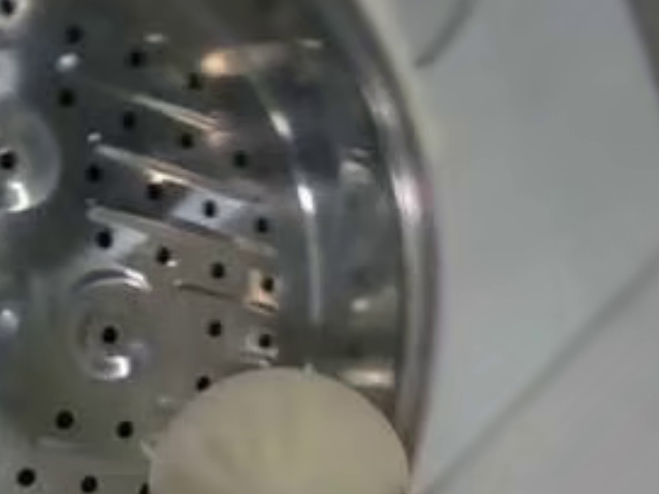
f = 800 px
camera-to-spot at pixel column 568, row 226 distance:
659 millimeters.
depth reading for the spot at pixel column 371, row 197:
302 millimeters.
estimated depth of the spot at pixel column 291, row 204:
333 millimeters.
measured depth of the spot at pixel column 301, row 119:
320 millimeters.
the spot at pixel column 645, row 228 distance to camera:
714 millimeters.
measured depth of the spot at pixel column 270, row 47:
309 millimeters.
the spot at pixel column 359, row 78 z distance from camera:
278 millimeters.
